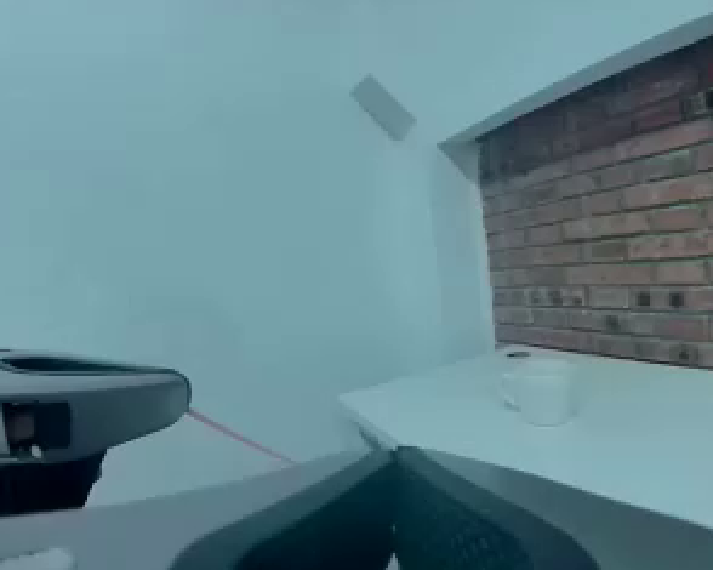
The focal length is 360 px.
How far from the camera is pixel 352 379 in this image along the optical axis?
1124 mm

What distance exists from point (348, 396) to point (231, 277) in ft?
1.505

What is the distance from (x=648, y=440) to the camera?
40.9cm

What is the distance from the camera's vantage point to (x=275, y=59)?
41.32 inches

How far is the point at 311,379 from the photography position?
107.7 centimetres

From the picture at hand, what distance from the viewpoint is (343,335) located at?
1118 millimetres

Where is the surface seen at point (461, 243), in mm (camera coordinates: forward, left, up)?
(1133, -336, 133)

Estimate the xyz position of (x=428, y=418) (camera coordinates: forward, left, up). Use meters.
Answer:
(0.653, -0.131, -0.251)

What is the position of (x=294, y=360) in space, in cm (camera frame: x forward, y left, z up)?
(106.2, 18.2, -21.9)

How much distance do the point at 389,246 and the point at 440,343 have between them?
13.87 inches

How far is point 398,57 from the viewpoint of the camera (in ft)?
3.530

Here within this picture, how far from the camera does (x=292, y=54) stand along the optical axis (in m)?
1.071

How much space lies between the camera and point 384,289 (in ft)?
3.847

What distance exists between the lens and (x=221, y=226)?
0.994 m

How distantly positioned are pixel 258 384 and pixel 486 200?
2.993 ft

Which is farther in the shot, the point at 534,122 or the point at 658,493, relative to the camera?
the point at 534,122

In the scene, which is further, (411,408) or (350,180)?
(350,180)

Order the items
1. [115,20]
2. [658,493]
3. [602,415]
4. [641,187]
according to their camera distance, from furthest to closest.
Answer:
[115,20] > [641,187] > [602,415] > [658,493]

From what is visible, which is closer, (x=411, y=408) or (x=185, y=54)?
(x=411, y=408)

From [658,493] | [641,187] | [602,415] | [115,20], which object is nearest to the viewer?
[658,493]

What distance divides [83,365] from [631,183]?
3.205 feet

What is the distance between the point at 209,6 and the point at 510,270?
4.169 ft

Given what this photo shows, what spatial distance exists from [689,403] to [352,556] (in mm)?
695
